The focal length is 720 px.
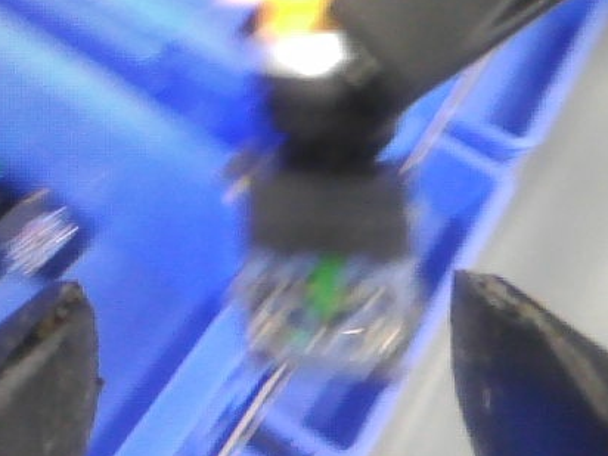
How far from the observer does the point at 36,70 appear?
0.955ft

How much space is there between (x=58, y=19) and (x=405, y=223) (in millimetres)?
262

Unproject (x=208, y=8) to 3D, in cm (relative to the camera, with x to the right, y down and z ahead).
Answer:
(-7.0, -16.2, 52.1)

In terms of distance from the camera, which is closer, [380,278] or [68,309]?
[68,309]

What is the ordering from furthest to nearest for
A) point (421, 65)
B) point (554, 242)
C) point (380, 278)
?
point (554, 242) > point (380, 278) > point (421, 65)

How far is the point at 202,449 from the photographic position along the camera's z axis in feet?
1.218

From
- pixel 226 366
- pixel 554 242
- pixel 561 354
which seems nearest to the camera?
pixel 561 354

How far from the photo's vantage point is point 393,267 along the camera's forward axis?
14.0cm

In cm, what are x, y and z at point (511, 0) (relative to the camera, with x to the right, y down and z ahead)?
(3.2, -3.5, 10.9)

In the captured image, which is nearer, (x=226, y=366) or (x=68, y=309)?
(x=68, y=309)

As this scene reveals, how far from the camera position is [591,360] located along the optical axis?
8.6 cm

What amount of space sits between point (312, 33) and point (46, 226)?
0.312 meters

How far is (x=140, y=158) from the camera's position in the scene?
0.968 feet

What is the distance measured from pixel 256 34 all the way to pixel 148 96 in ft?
0.774

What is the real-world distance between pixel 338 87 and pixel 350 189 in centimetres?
2.1

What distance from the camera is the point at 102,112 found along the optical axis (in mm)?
285

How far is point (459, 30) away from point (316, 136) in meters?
0.038

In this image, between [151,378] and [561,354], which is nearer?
[561,354]

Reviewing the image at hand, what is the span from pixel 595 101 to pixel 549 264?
0.295 m

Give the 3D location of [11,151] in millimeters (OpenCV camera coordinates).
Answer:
(-160, -42, 388)

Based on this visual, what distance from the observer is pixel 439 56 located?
0.109m

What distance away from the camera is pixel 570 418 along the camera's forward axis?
84 mm

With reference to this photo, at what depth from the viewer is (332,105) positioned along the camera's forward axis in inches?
5.21
